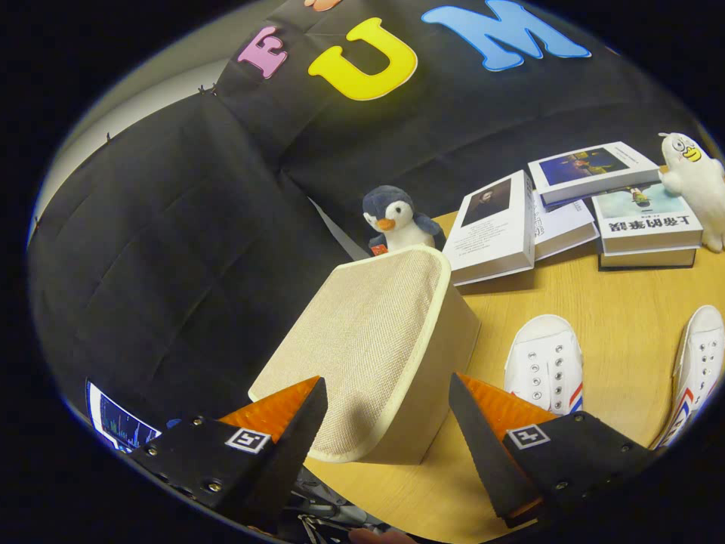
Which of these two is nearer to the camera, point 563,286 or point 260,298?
point 563,286

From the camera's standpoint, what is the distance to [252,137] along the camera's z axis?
0.890 meters

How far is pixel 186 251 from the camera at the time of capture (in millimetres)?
769

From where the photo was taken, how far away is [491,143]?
0.499 meters

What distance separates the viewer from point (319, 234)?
1099 mm

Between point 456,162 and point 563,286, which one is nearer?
point 563,286

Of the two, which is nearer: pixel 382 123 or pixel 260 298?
pixel 382 123

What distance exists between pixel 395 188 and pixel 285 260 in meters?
0.687

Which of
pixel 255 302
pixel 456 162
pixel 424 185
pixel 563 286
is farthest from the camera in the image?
pixel 255 302

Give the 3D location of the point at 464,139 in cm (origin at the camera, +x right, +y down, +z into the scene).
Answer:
(25.9, -41.2, 53.2)

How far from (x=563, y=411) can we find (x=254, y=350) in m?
0.989

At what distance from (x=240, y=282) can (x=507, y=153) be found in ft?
3.333

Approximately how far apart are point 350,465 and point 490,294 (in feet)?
1.162

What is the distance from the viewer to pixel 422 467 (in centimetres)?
19.2

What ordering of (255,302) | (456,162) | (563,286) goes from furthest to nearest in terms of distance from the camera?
1. (255,302)
2. (456,162)
3. (563,286)

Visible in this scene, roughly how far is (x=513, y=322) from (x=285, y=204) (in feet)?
3.308

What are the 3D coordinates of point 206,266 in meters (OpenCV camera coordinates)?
(-0.601, -0.031, 0.818)

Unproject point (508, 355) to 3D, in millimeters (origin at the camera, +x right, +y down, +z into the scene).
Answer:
(156, 103, 220)

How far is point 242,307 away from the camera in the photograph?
883 millimetres

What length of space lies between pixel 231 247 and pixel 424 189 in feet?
2.465

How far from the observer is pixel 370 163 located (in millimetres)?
774

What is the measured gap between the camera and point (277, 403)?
4.08 inches

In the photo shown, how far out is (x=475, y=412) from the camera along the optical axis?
0.090 m
